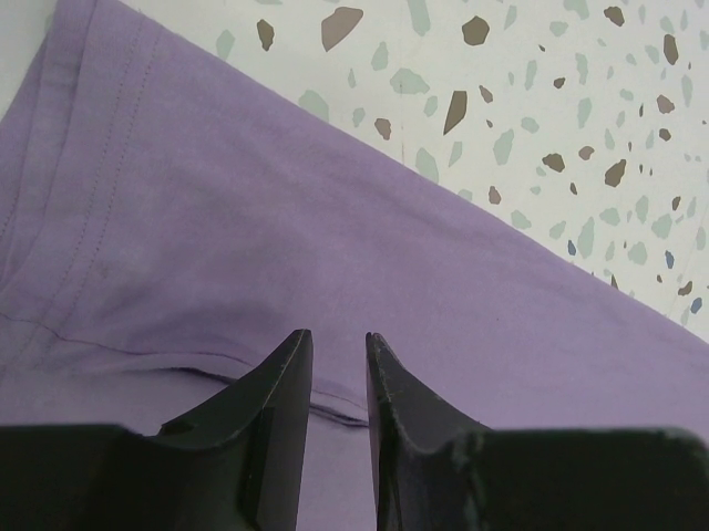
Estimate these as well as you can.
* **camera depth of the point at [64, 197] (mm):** 161
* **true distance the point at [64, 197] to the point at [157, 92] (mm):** 53
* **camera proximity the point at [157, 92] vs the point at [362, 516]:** point at [157, 92]
